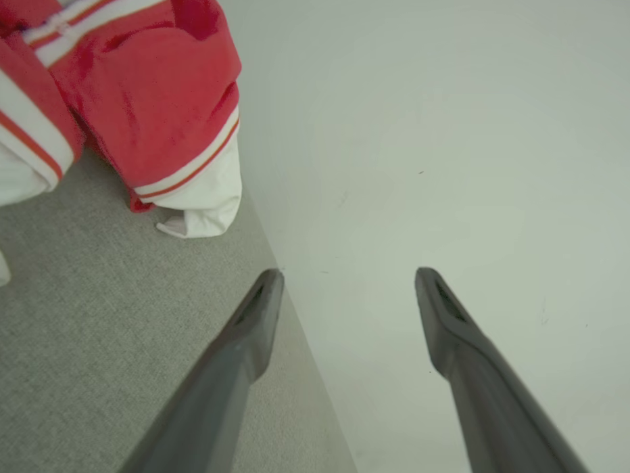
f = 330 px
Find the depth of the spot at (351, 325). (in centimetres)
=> ~81.5 cm
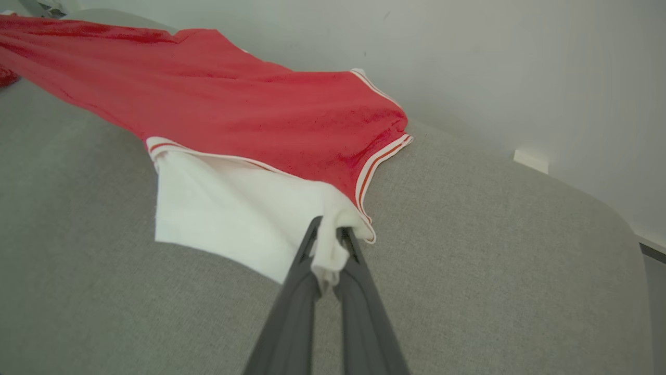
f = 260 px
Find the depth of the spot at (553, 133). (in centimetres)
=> ~52.6 cm
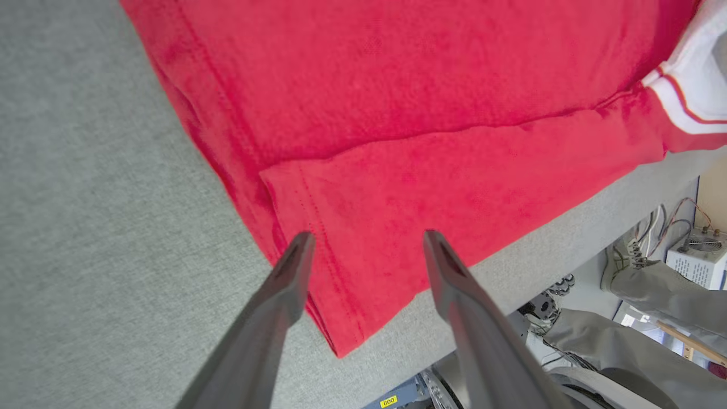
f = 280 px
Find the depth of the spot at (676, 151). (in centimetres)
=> ~20.7 cm
